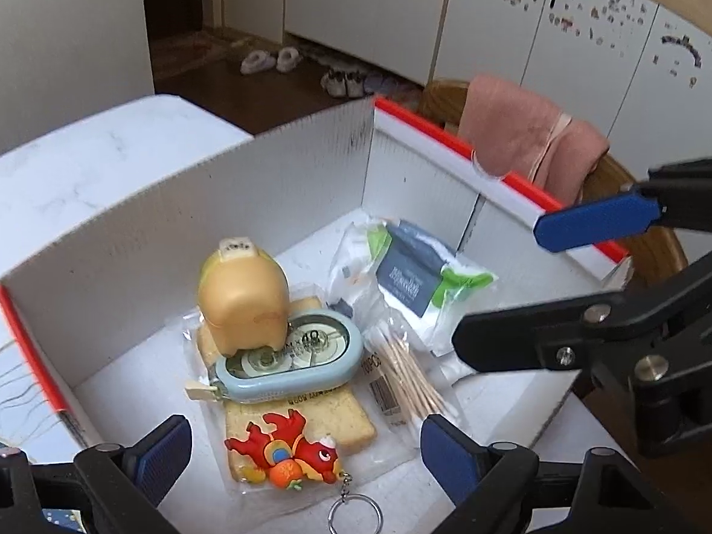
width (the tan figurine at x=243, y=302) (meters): 0.048
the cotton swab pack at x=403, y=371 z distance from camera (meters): 0.238
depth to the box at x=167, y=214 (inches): 9.7
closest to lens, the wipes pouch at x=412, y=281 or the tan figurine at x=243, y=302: tan figurine
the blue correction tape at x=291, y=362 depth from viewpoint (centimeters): 24.4
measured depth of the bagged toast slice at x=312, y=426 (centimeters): 24.0
